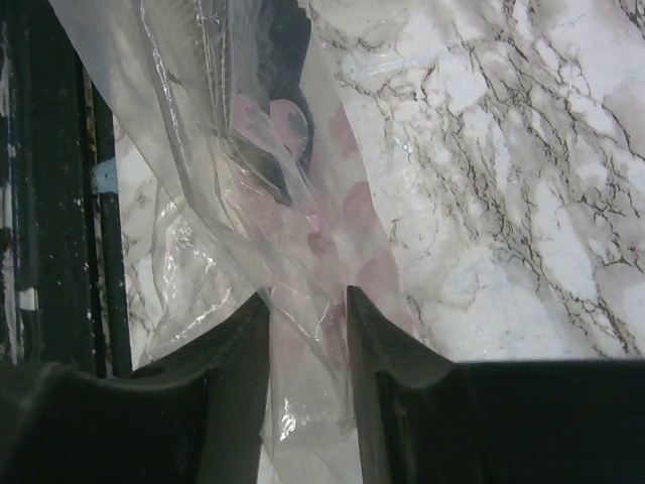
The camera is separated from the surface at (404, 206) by 26 cm.
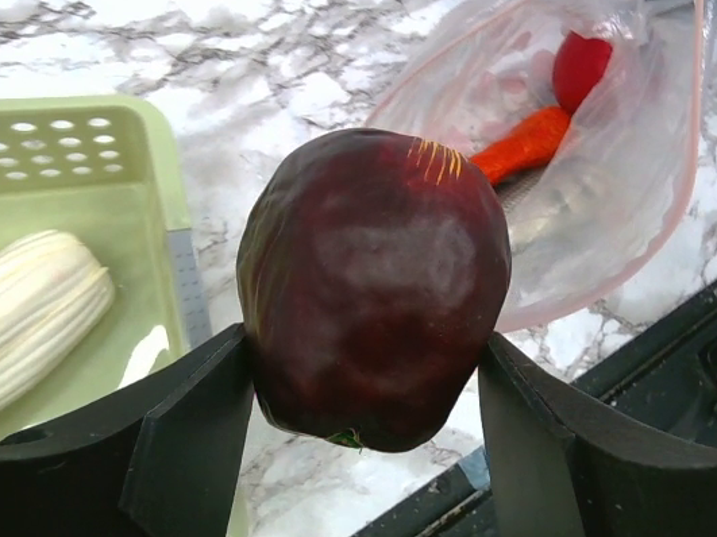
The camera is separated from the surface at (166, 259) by 25 cm.
